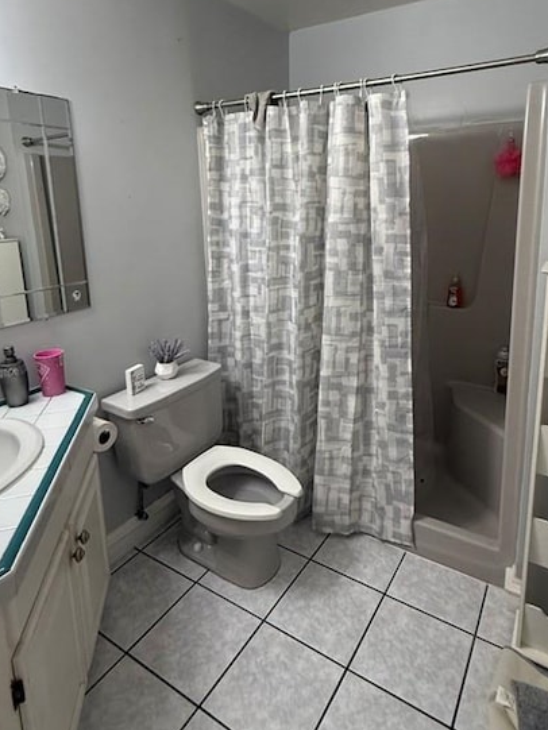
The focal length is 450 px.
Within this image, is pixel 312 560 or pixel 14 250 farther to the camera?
pixel 312 560

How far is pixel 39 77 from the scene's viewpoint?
138 cm

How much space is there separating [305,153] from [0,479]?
143 cm

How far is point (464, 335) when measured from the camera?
2430mm

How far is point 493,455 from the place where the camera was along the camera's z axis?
2.04 metres

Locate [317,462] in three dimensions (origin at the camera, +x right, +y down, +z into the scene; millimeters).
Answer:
(198, 390, 2015)

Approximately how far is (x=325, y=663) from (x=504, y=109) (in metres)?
2.27

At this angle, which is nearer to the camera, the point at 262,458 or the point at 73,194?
the point at 73,194

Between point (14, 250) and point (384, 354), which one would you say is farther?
point (384, 354)

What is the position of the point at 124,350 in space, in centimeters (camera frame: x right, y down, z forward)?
(-60, -8, 187)

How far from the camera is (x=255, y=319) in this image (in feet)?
6.66

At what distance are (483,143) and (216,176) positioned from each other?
1.37 m

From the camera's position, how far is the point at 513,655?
154cm

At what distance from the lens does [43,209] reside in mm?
1493

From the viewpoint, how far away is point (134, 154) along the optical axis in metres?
1.69

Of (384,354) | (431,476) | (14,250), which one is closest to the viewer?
(14,250)

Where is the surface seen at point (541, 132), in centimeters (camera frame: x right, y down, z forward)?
(82, -71, 122)

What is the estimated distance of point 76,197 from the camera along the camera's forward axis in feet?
5.14

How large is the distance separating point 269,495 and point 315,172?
4.36 ft

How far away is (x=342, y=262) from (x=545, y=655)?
143 cm

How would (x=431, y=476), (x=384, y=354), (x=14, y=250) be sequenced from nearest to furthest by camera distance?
1. (x=14, y=250)
2. (x=384, y=354)
3. (x=431, y=476)

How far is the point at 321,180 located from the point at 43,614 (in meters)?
1.57

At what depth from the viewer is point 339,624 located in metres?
1.71
